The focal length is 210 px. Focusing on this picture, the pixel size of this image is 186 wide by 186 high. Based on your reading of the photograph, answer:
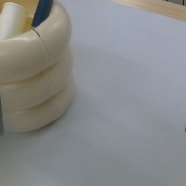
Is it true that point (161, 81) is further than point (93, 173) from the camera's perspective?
Yes

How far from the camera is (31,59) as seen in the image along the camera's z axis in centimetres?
13.5

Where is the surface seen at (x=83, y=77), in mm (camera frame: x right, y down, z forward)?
(-12, -18, 244)

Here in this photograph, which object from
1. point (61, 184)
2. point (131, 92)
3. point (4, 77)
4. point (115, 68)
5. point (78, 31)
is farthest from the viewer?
point (78, 31)

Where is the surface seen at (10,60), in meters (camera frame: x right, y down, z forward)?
(-0.053, -0.021, 0.129)

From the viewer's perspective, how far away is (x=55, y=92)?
173 millimetres

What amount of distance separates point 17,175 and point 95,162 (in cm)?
6.4

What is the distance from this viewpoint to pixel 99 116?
209 mm

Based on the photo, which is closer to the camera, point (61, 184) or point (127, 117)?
point (61, 184)

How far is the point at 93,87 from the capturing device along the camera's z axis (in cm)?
23.4

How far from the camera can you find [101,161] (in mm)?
178

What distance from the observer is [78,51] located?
27.7cm

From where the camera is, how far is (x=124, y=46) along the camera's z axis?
0.937ft

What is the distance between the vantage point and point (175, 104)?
0.221 metres

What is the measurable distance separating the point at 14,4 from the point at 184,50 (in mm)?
216

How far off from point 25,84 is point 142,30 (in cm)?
22.0

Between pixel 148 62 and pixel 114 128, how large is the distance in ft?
0.355
